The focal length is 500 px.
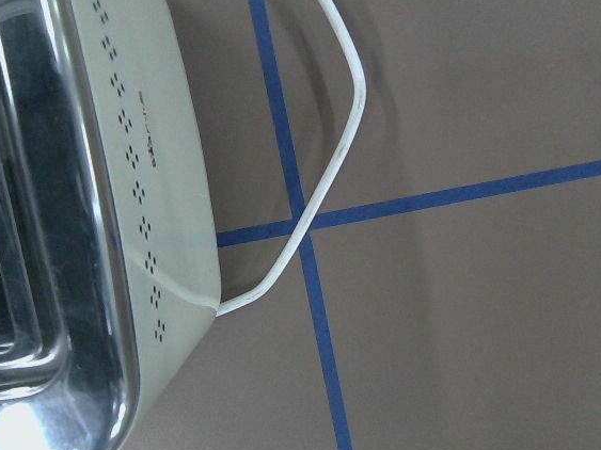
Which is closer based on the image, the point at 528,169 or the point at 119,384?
the point at 119,384

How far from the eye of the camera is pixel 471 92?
324 mm

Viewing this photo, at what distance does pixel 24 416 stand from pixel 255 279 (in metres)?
0.188

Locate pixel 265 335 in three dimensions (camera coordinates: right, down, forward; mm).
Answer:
(-24, 76, 339)

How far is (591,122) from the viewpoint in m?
0.324

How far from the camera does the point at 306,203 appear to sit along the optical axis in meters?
0.332

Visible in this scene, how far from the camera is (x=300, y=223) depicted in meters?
0.317

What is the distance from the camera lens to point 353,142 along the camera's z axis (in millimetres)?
328

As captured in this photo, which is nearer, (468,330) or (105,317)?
(105,317)

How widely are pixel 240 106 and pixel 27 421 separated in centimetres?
22.6

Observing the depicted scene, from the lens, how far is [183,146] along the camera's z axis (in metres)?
0.266

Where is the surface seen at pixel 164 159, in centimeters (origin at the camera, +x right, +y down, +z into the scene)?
(-6.2, -3.0, 22.9)

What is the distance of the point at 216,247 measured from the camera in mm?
310

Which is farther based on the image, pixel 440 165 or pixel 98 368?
pixel 440 165

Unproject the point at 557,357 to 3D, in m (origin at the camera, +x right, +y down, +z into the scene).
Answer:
(0.177, 0.092, 0.335)

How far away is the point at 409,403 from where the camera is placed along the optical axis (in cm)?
34.1

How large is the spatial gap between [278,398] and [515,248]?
0.192 meters

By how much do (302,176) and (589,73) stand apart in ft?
0.658

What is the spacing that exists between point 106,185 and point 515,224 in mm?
267

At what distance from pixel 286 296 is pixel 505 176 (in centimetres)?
16.8

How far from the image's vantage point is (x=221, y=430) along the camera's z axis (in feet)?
1.133
